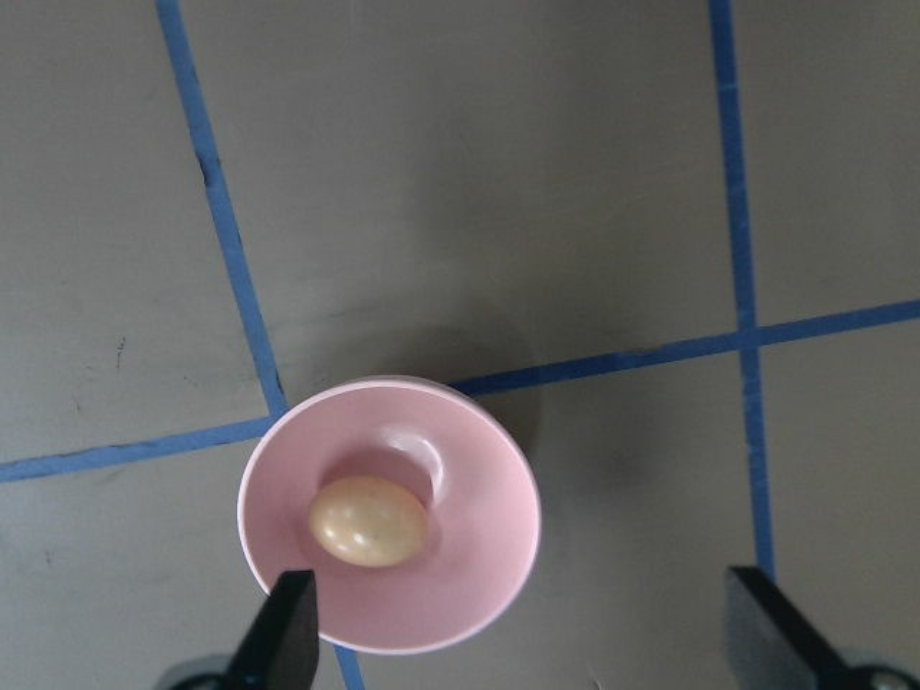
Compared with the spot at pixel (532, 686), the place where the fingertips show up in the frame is higher.
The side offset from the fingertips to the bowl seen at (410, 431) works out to 3.9cm to the left.
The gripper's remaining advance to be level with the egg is 16.3cm.
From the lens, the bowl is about 33.1cm away.
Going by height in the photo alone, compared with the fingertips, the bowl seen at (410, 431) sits higher.
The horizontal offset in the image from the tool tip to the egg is 5.9cm to the left.
